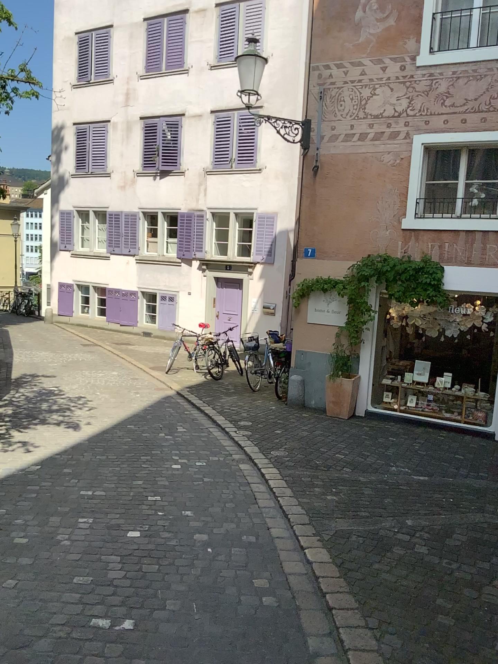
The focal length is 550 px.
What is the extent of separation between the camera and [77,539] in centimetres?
348

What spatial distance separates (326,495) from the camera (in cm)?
467

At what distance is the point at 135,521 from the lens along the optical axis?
3.86 m

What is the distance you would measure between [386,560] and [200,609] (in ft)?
4.31

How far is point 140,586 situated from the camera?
116 inches

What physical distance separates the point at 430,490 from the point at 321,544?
1.61 m

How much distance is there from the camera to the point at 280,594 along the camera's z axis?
3012 millimetres

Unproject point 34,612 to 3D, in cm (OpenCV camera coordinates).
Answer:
(-103, 134, 262)

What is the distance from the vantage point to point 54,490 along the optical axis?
436 centimetres

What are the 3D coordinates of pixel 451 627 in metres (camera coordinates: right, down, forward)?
(1.01, 1.49, 2.76)

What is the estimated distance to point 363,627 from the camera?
2693 millimetres

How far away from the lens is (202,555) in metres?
3.42

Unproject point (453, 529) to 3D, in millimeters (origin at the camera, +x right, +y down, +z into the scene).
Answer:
(1474, 1440, 3984)

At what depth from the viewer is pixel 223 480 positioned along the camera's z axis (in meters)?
4.98
